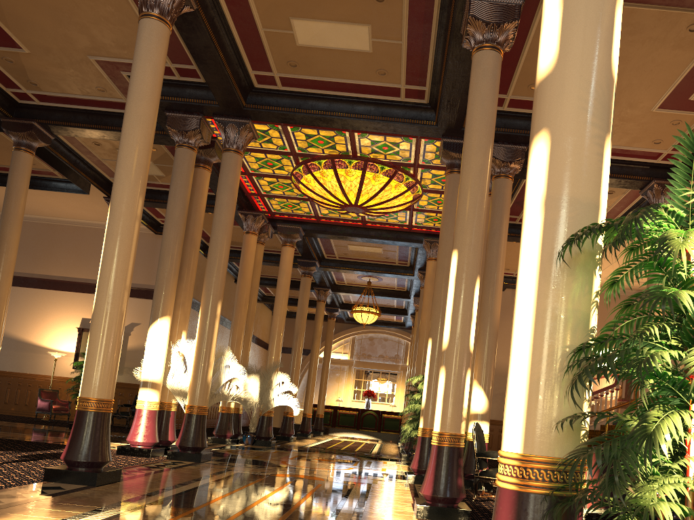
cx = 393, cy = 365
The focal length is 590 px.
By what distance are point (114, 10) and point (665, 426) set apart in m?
9.34

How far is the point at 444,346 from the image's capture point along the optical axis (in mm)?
6546

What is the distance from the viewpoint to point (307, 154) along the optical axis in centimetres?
1196

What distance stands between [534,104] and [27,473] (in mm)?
6686

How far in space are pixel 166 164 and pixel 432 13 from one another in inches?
315

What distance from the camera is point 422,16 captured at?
300 inches

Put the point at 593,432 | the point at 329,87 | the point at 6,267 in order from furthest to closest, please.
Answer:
the point at 593,432 > the point at 6,267 > the point at 329,87

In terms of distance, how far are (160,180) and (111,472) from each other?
9.95 m

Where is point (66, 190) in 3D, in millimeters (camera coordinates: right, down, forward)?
(-8335, -4409, 14891)

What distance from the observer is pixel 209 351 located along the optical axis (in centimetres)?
995

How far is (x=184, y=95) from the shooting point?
32.1 ft

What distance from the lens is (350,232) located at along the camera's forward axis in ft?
53.3

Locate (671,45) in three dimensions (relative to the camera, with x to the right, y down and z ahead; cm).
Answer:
(357, -418, 769)

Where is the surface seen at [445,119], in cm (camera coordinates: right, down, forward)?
(79, -397, 953)

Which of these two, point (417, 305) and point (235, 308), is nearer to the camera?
point (235, 308)

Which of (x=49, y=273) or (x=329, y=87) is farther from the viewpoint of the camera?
(x=49, y=273)

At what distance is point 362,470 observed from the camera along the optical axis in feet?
36.1

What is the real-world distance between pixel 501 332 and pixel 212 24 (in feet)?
48.4

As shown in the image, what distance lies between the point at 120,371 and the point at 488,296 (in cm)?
1310

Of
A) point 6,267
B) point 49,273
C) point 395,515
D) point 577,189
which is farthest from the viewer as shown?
point 49,273

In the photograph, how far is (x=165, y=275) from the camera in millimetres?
10012

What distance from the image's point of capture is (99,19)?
831 centimetres

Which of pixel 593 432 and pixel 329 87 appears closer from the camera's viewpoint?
pixel 329 87
